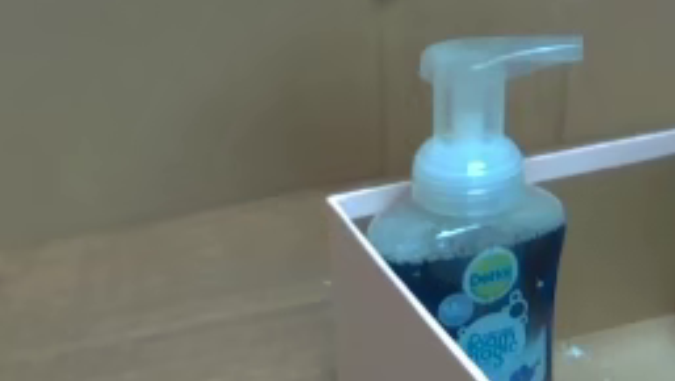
Let me know the depth of the surface at (621, 90).

Approximately 27.6 inches

How far into the scene is the surface at (263, 187), counting from the camera?

Approximately 25.1 inches

The surface at (98, 148) is further than the surface at (82, 348) by how much?

Approximately 5.0 inches

Tell me the distance between the camera and the surface at (72, 201).

Approximately 23.4 inches

